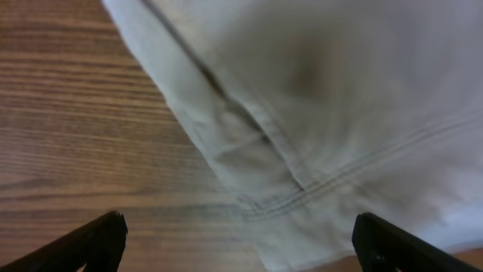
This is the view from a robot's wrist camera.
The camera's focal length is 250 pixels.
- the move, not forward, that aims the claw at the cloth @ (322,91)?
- right 0.039 m; up 0.042 m
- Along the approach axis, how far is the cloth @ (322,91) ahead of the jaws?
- 0.042 m
